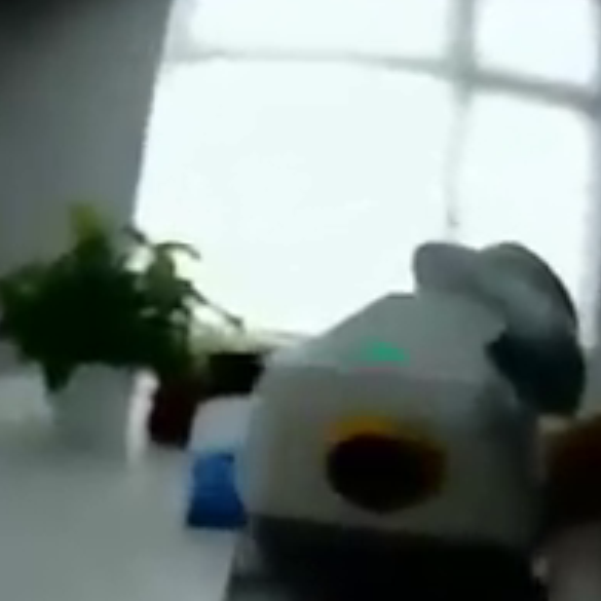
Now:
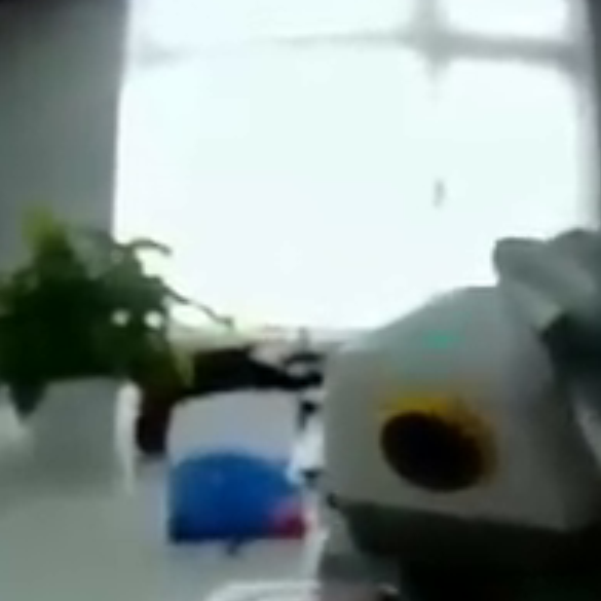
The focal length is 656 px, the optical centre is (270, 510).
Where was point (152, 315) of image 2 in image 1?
[176, 313]
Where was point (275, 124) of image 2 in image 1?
[303, 135]
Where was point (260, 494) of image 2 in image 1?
hidden
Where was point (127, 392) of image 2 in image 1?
[145, 382]
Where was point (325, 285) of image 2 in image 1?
[332, 296]
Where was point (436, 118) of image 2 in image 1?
[458, 148]
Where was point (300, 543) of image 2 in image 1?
hidden
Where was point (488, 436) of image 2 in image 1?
moved
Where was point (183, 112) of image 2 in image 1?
[215, 112]
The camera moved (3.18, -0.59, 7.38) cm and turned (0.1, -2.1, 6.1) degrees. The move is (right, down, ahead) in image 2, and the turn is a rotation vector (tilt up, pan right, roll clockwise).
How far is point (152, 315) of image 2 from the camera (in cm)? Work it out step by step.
In image 1: (176, 313)
Lens distortion: too large to triangulate
Depth ≈ 91.0 cm
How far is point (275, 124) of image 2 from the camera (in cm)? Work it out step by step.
In image 1: (303, 135)
Lens distortion: too large to triangulate
Depth ≈ 198.0 cm
